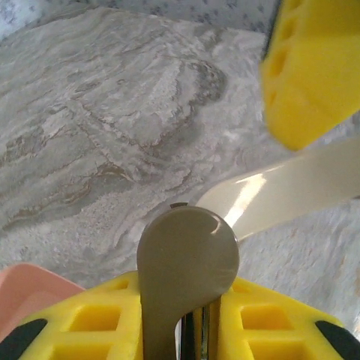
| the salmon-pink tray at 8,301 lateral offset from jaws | left: 14 centimetres |
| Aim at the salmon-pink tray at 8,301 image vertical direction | down |
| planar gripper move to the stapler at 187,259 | right: 0 centimetres / up: 2 centimetres |
